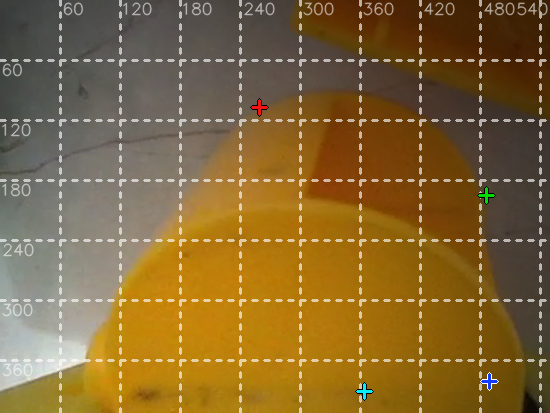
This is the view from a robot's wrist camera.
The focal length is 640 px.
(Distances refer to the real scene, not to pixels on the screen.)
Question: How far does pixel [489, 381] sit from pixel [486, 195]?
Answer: 27 mm

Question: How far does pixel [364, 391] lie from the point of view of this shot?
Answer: 63 mm

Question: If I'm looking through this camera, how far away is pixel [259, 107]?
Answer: 80 mm

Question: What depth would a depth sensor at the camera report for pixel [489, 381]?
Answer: 62 mm

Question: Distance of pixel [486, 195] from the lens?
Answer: 80 mm

